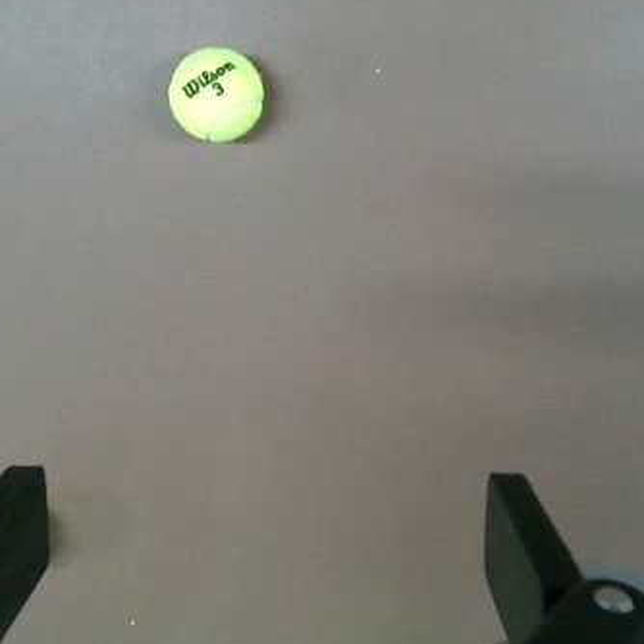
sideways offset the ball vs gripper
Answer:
Left 5.8 centimetres.
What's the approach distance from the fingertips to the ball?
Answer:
Around 37.7 centimetres.
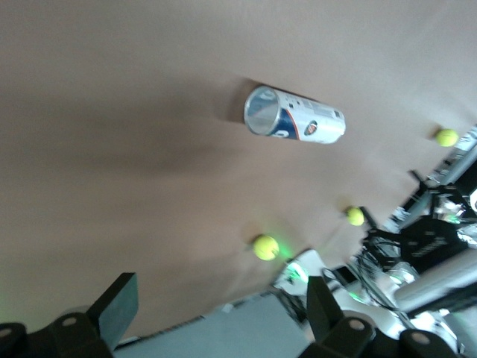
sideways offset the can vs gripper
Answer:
Right 10.3 centimetres.
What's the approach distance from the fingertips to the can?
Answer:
Around 31.8 centimetres.
